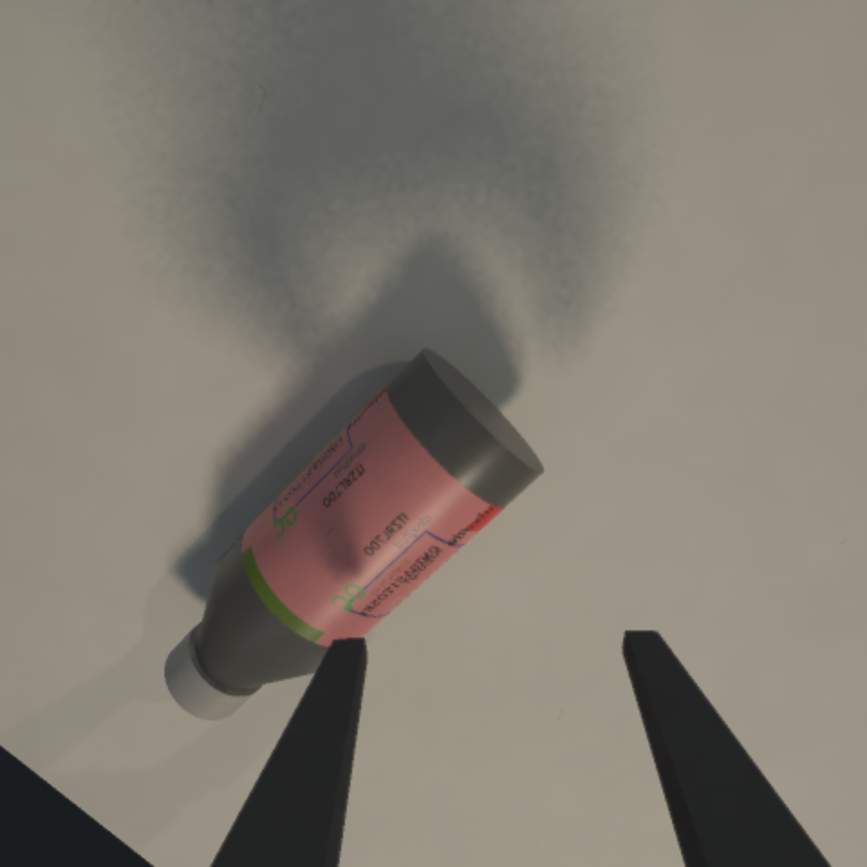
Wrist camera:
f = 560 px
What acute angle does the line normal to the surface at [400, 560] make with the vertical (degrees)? 10 degrees
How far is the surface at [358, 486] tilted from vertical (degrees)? 46 degrees
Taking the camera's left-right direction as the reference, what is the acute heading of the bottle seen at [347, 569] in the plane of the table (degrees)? 45 degrees
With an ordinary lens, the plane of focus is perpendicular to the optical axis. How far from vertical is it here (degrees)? 65 degrees
